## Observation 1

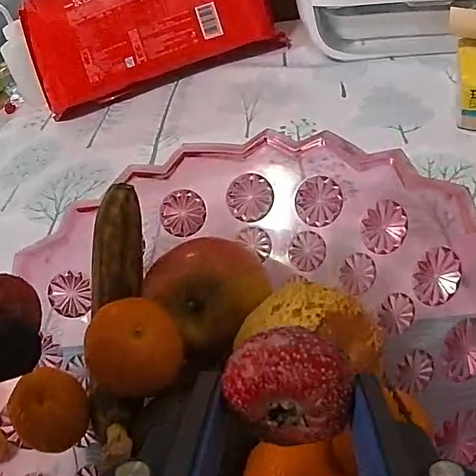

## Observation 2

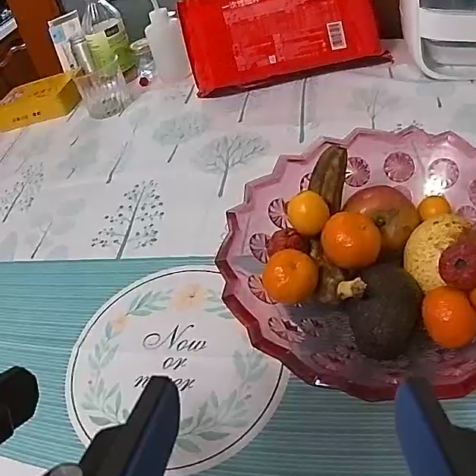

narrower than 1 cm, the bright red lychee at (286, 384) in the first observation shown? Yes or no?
No

